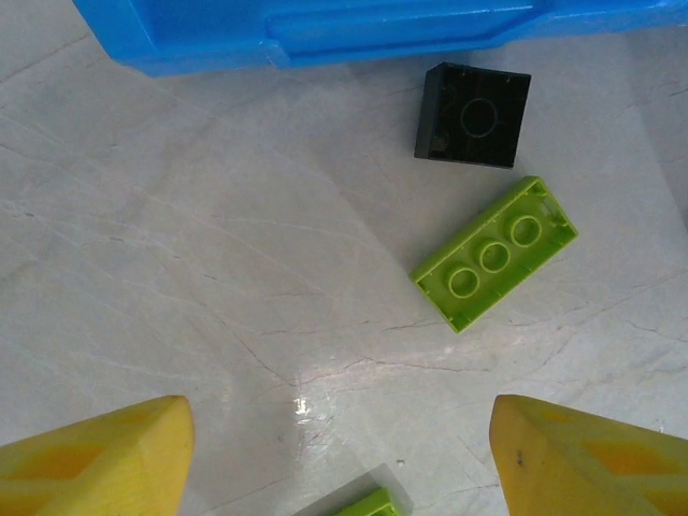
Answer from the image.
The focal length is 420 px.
Operator: In the wrist image, what vertical offset does the lime-green lego at (524, 228) have from the end effector's pointing axis? Answer in a sentence.
Robot: Viewed through the wrist-mounted camera, the lime-green lego at (524, 228) is displaced vertically from the gripper's boresight by 0.008 meters up.
Operator: In the wrist image, what vertical offset does the blue tray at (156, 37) have from the end effector's pointing axis? Answer in a sentence.
Robot: Viewed through the wrist-mounted camera, the blue tray is displaced vertically from the gripper's boresight by 0.076 meters up.
Operator: How far do I shift left or right to line up with the lime-green lego at (524, 228)? Answer in a sentence.
Robot: Centering the tool tip on the lime-green lego at (524, 228) calls for a sideways translation of 0.076 meters to the right.
Operator: how far away is the blue tray from the camera in this shot
Answer in a sentence.
Robot: Measured from the camera, the blue tray is 0.098 meters away.
Operator: How far ahead of the fingertips, along the gripper's axis, is the lime-green lego at (524, 228)? Answer in a sentence.
Robot: The fingertips would come level with the lime-green lego at (524, 228) after a forward move of 0.092 meters.
Operator: What is the lateral distance, with direction, from the gripper tips to the blue tray? Answer in a sentence.
Robot: In the left-right direction, the blue tray is displaced from the claw by 0.043 meters to the left.
